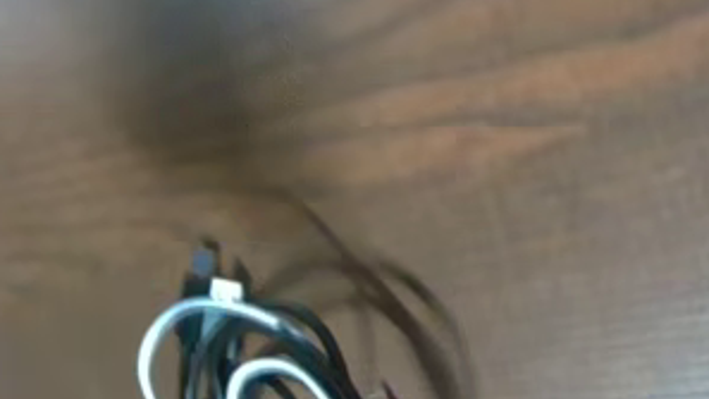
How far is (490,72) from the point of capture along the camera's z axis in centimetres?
23.5

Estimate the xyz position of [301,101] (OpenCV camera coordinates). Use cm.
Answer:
(-1.8, -3.6, 29.4)

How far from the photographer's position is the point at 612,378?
0.684ft

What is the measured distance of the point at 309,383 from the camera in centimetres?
28.2

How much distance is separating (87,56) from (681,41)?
300 millimetres

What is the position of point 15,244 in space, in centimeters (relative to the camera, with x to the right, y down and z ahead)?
(-19.2, 2.7, 46.8)

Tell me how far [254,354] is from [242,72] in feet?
0.365

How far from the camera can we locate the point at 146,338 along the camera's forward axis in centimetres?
36.7

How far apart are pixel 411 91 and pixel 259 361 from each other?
0.387 feet

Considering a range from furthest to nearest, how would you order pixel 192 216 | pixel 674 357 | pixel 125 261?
pixel 125 261
pixel 192 216
pixel 674 357

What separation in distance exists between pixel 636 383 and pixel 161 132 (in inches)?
9.41

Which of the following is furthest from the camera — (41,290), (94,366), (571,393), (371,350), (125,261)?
(41,290)

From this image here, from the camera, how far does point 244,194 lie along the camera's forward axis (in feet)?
1.048

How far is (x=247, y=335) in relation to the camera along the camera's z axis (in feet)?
1.008

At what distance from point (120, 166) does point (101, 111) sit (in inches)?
1.20

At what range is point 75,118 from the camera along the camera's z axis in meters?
0.413

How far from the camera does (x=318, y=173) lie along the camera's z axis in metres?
0.289

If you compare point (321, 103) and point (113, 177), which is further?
point (113, 177)

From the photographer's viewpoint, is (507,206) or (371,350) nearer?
(507,206)

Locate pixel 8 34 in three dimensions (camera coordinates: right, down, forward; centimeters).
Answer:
(-19.0, -9.0, 46.1)

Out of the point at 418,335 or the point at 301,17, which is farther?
the point at 301,17

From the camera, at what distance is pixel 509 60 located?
0.230 meters

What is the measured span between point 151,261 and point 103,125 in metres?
0.073
